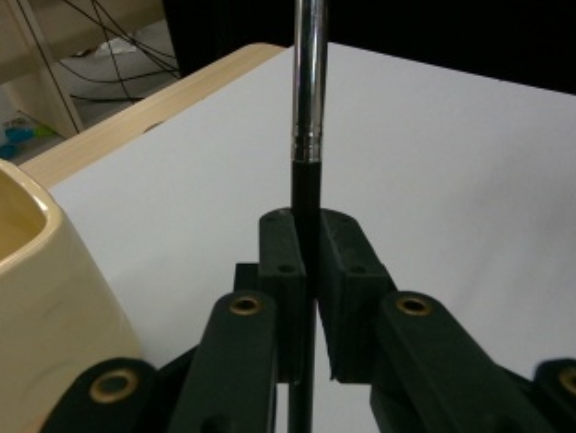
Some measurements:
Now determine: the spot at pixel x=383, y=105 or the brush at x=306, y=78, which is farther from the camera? spot at pixel x=383, y=105
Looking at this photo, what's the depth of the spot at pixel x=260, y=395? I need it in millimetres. 51
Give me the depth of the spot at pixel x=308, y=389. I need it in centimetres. 9.5
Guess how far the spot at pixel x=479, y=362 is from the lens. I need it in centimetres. 5.7
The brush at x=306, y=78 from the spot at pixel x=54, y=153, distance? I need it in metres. 0.419
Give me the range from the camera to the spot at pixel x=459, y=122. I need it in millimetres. 378
